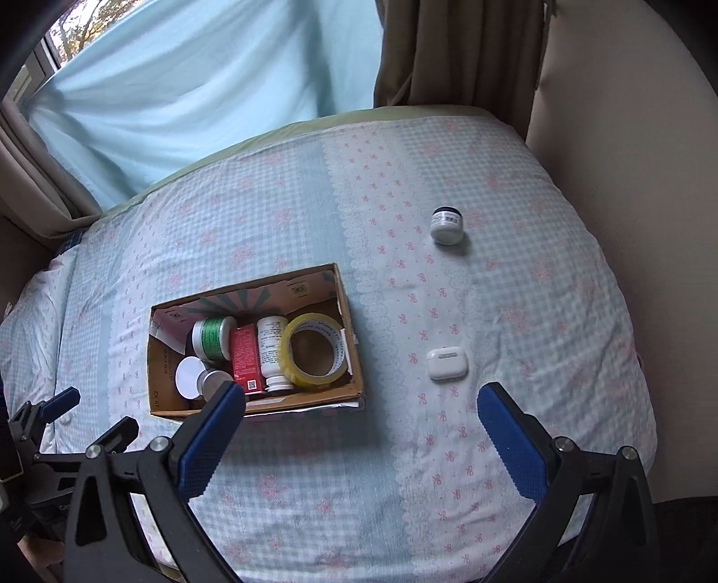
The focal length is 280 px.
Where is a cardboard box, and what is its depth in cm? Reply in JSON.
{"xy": [290, 294], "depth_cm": 38.4}
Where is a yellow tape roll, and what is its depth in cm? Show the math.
Location: (317, 322)
Edges: (304, 314), (317, 388)
Apparent size = sqrt((317 - 304)**2 + (388 - 314)**2) = 75 px
Real size ~ 9.8 cm
Depth = focal length * real size / apparent size = 280 * 9.8 / 75 = 36.6 cm
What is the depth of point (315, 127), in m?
0.602
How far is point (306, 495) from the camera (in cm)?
32.6
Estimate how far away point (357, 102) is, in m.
0.783
